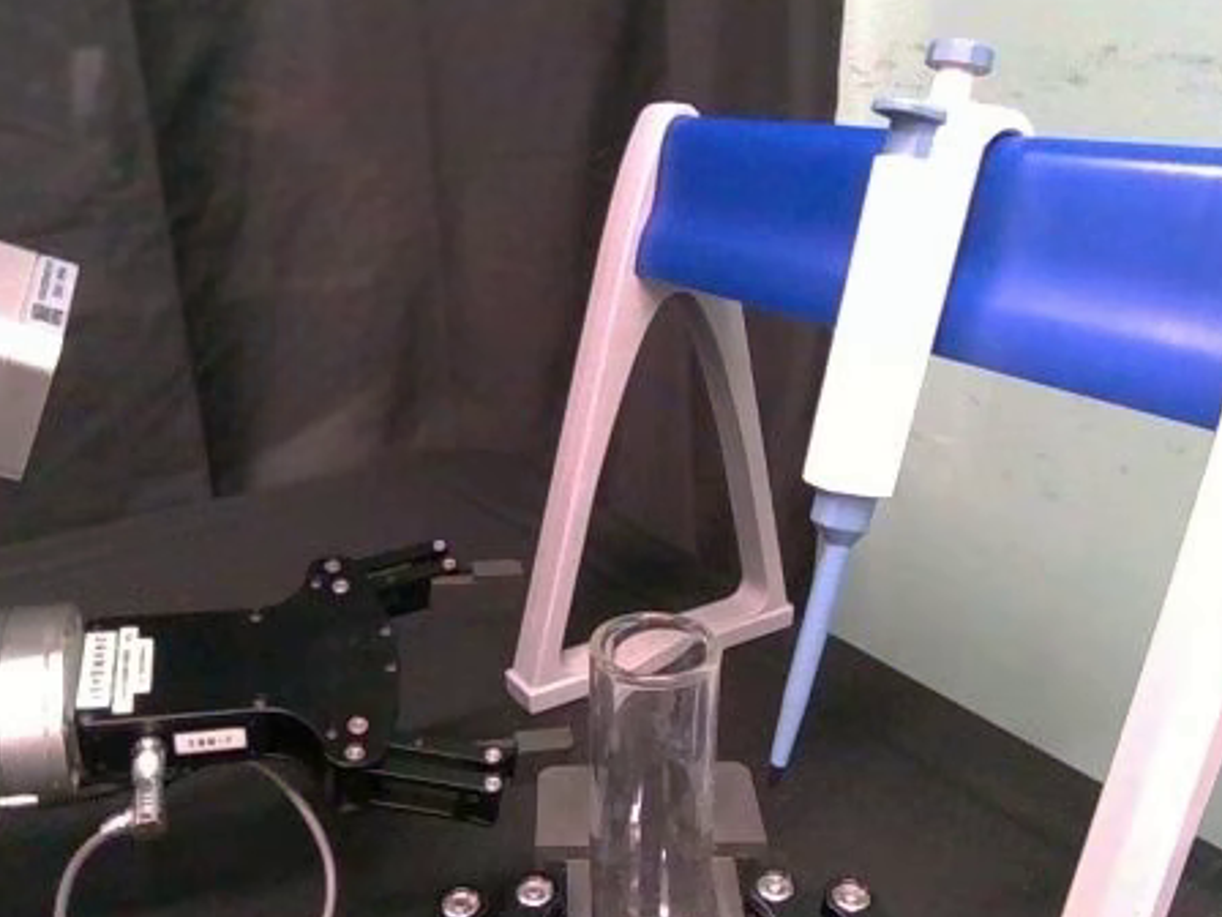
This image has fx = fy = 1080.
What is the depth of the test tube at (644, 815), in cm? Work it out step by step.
True size ≈ 1.5 cm
Opposite edges: (593, 816), (711, 815)
Apparent size = √((711 - 593)² + (816 - 815)²) = 118 px
Depth = focal length · true size / apparent size = 1080 · 1.5 / 118 = 13.7 cm
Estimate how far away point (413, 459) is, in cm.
80.4
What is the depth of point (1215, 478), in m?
0.257
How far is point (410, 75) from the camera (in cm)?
71.1
